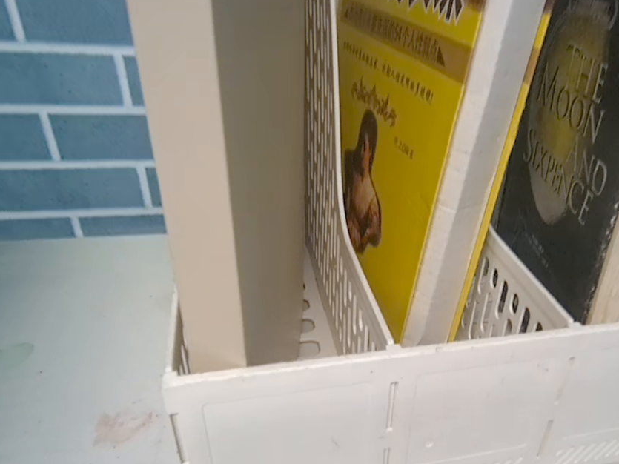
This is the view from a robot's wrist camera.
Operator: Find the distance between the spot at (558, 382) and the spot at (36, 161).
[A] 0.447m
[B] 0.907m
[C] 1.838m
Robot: [A] 0.447m
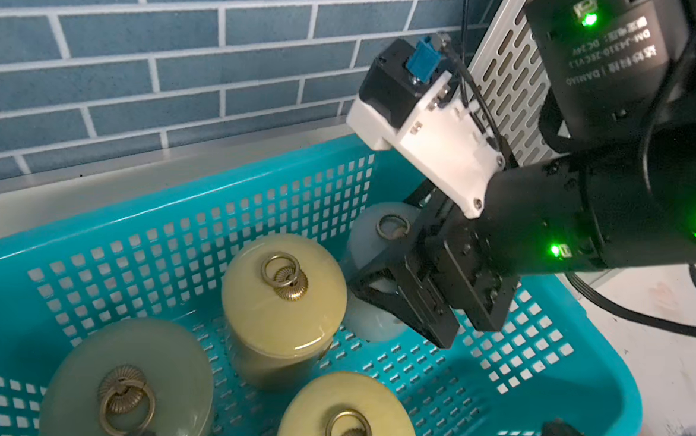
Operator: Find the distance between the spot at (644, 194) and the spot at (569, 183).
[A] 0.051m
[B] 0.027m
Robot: [B] 0.027m
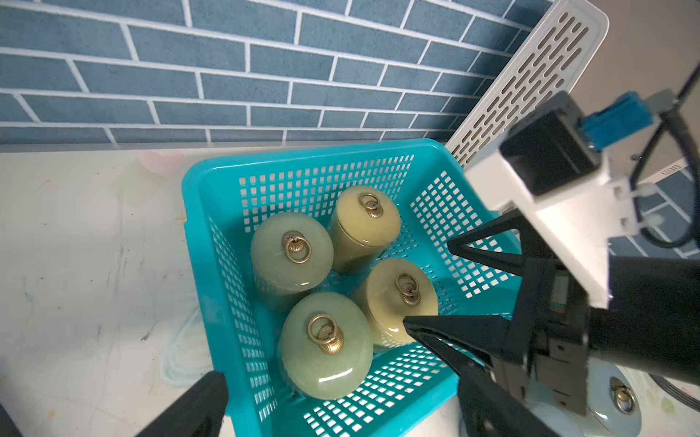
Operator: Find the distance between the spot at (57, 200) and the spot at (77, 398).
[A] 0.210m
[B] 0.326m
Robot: [A] 0.210m
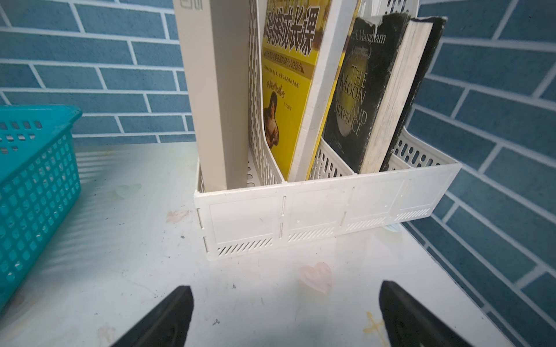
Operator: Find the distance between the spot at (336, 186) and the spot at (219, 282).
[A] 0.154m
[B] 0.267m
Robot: [A] 0.154m
